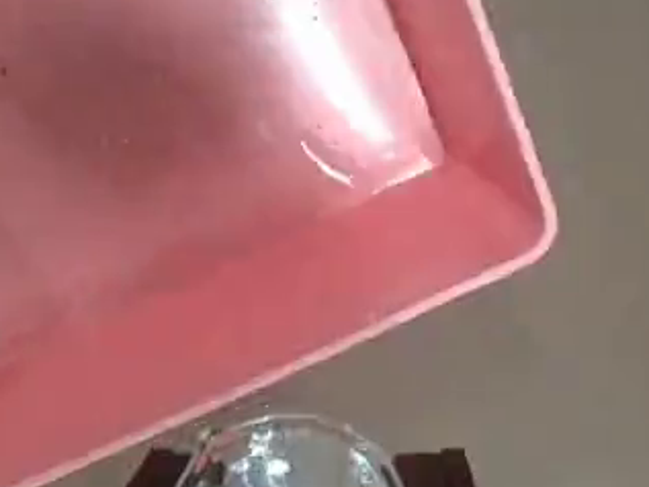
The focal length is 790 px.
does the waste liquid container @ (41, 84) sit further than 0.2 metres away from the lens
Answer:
Yes
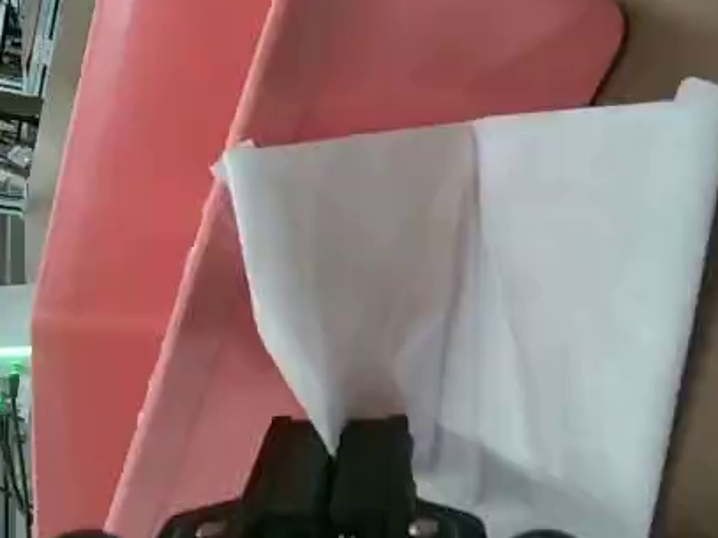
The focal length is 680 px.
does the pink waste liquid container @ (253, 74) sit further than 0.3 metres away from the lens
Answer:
No
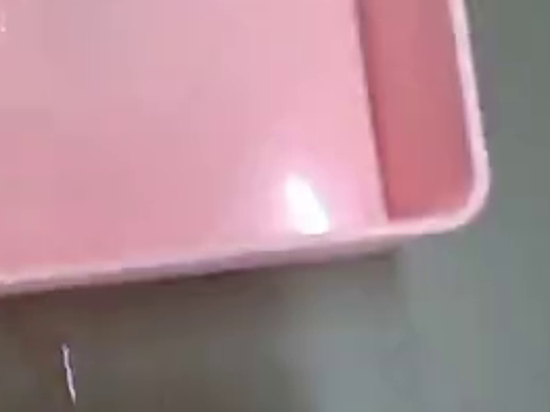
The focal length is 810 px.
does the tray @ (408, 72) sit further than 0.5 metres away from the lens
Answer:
No
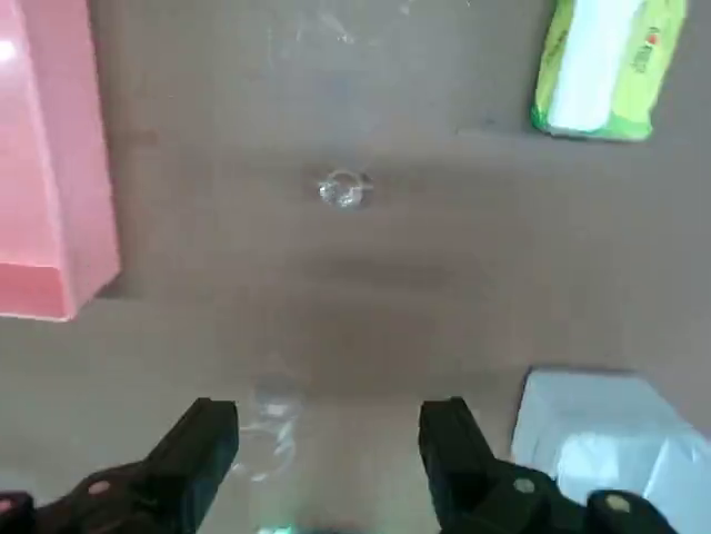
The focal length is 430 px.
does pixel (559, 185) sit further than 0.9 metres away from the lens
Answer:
No
